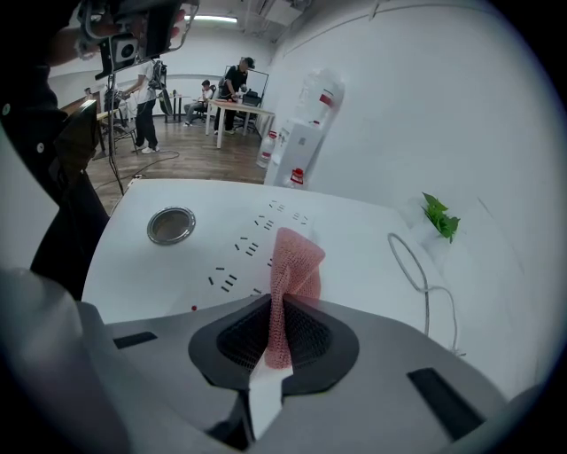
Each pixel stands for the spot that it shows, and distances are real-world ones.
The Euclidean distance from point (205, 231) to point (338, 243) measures 9.2 inches.
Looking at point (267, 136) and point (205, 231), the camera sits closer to point (205, 231).
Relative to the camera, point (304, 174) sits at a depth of 51.0 inches.
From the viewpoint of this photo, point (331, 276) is 7.8 inches away.
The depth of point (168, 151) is 66.2 inches.
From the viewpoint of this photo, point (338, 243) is 9.9 inches away.
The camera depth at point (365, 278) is 8.5 inches.
